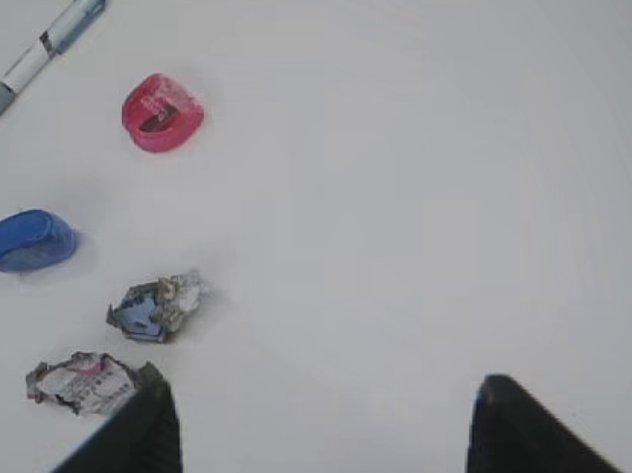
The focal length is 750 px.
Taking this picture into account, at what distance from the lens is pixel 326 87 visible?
43.3 centimetres

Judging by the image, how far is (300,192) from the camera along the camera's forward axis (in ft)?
1.35

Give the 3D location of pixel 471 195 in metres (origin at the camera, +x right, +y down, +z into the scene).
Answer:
(0.085, -0.022, 0.407)

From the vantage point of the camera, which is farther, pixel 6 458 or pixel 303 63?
pixel 303 63

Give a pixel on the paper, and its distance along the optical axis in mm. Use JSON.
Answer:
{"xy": [81, 382], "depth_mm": 359}

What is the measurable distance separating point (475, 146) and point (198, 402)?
204 millimetres

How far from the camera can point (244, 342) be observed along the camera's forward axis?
0.39 meters

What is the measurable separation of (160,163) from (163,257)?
0.06 meters

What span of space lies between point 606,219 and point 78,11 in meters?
0.32

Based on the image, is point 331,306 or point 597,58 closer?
point 331,306

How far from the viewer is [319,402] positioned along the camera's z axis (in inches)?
14.84

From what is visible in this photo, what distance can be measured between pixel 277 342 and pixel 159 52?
18.9 centimetres

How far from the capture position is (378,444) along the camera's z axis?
1.210ft

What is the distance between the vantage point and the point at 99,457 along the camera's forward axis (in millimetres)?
92

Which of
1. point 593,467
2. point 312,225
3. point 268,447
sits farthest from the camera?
point 312,225

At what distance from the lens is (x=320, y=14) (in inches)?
17.65

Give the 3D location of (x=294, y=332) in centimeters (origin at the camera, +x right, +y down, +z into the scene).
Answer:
(-1.1, 5.0, 38.8)

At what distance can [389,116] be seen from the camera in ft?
1.39
